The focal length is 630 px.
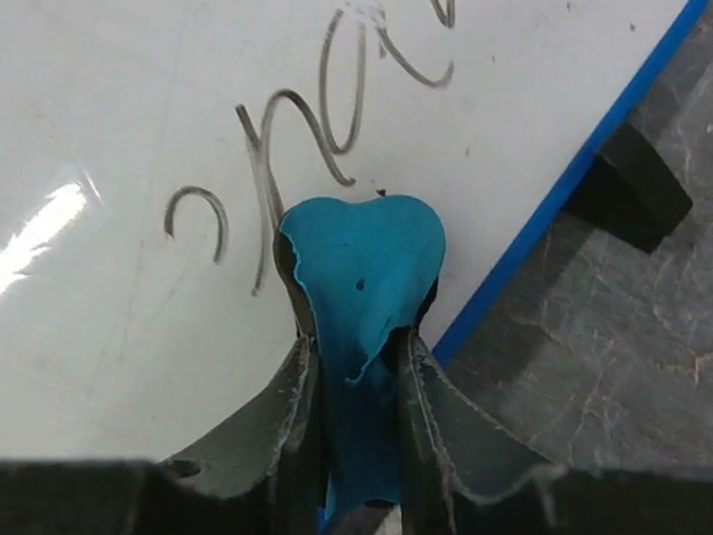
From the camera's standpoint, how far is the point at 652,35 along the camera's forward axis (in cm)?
17.7

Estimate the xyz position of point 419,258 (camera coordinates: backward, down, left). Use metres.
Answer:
(-0.138, -0.002, -0.014)

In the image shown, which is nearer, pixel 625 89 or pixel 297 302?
pixel 297 302

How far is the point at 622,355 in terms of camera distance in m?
0.174

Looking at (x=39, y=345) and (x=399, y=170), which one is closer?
(x=39, y=345)

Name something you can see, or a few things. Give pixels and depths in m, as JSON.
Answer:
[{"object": "board", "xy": [18, 118], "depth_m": 0.135}, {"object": "eraser", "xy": [363, 270], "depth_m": 0.137}, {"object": "writing", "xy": [336, 132], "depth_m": 0.157}]

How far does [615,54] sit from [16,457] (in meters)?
0.183

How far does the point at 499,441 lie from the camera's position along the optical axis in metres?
0.084

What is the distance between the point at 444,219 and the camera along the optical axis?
164 mm

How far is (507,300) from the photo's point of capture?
0.630 feet

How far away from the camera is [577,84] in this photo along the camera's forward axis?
17.1 cm

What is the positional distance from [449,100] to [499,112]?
0.014m

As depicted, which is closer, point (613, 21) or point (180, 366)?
point (180, 366)

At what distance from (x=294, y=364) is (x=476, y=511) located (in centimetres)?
8.1

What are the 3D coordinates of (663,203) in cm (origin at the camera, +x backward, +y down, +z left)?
(-16.7, -1.7, -8.3)

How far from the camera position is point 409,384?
10.9cm

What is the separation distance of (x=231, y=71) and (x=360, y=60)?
0.032 m

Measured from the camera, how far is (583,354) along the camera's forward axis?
0.582 ft
